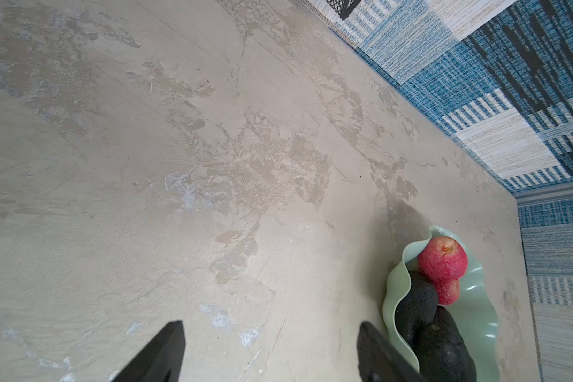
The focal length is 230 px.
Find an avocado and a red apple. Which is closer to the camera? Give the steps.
Avocado: at (448, 369), depth: about 25.1 cm
Red apple: at (443, 257), depth: about 30.4 cm
Depths: 25.1 < 30.4
Answer: avocado
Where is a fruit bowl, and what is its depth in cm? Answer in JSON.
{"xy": [473, 311], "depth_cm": 36.5}
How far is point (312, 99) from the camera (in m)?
0.355
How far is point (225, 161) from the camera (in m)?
0.265
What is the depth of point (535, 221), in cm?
68.1
